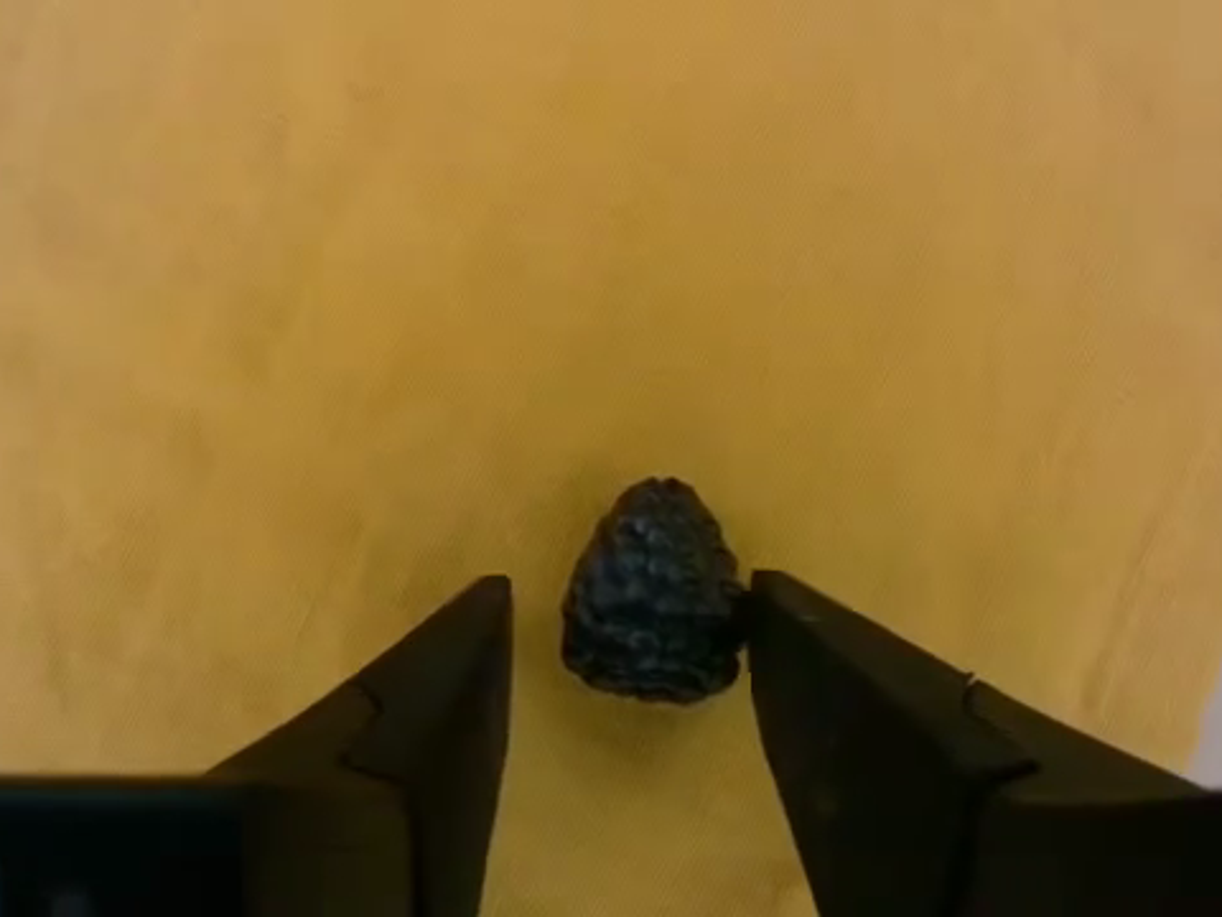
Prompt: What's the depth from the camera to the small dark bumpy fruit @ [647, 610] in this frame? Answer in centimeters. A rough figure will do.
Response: 10

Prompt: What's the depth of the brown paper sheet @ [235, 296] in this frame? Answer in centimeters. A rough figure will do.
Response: 11

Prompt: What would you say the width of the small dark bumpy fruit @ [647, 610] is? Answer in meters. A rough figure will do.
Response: 0.02

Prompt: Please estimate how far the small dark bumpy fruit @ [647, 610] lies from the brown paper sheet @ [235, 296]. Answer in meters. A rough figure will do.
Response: 0.07

